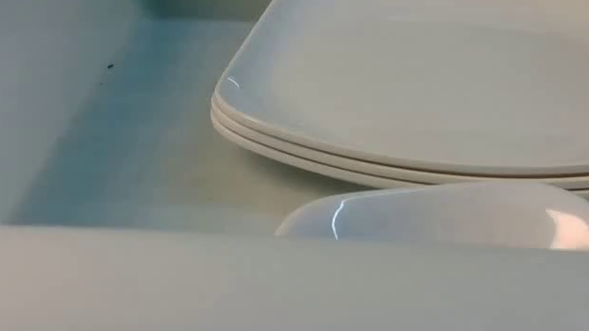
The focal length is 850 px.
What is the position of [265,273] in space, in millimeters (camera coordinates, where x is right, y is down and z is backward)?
(-5, 18, -139)

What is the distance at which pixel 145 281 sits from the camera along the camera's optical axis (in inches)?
5.44

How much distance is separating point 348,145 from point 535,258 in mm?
245

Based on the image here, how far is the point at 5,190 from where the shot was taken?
16.07 inches

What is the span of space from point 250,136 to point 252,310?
275 millimetres

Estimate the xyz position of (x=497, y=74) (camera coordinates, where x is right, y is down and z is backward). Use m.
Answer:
(0.111, -0.050, -0.464)

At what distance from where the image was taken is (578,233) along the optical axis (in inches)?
11.02

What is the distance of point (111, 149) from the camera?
457 millimetres

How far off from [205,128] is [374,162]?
0.410 feet

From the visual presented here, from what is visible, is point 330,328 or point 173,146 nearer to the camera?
point 330,328

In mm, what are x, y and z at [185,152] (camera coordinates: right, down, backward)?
(-57, -7, -454)

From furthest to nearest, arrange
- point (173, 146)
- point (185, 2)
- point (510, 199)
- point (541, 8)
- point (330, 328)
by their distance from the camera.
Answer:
point (185, 2)
point (541, 8)
point (173, 146)
point (510, 199)
point (330, 328)

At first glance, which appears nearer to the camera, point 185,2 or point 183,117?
point 183,117

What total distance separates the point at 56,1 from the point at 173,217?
0.138 m

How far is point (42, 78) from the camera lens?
0.448 meters

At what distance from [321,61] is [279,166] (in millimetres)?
70

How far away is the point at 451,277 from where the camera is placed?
0.137 meters

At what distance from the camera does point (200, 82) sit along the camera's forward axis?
0.523 m

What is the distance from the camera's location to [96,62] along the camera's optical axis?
52.1 centimetres

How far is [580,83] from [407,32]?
110 mm

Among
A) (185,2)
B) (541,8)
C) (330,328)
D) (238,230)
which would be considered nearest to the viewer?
(330,328)

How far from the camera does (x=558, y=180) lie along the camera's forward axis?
1.210 ft

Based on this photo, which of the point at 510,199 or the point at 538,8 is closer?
the point at 510,199
